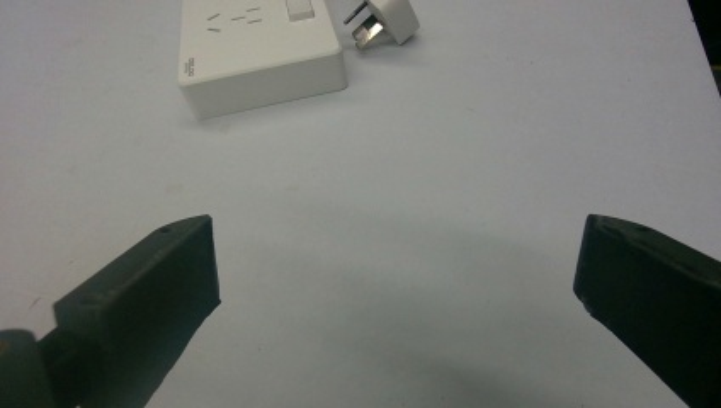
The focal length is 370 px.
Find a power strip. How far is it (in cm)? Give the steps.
Pixel: (261, 51)
Edges: (181, 59), (342, 59)
Span in pixels = 342 − 181 = 161 px
Physical span ≈ 8.6 cm
Distance = focal length × physical span / span in pixels = 370 × 8.6 / 161 = 19.8 cm
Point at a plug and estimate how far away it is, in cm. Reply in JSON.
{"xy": [393, 21], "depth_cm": 20.5}
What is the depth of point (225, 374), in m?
0.13
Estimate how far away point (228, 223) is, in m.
0.17
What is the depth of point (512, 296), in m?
0.14
